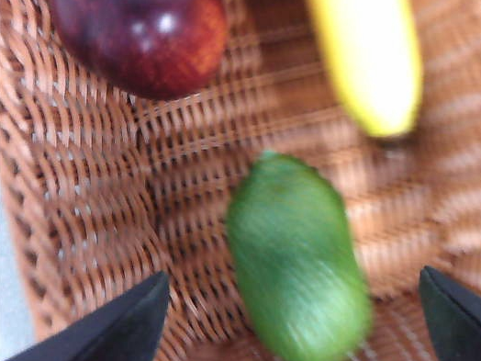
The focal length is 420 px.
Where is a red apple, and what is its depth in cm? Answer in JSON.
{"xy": [138, 25], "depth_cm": 14.7}
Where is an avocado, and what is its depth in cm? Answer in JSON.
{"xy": [296, 262], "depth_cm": 14.7}
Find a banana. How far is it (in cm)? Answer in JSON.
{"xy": [363, 39], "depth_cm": 16.7}
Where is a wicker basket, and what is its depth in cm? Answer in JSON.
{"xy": [87, 217], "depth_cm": 16.4}
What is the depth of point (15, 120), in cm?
14.8
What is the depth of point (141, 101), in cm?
20.0
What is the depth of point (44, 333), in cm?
14.4
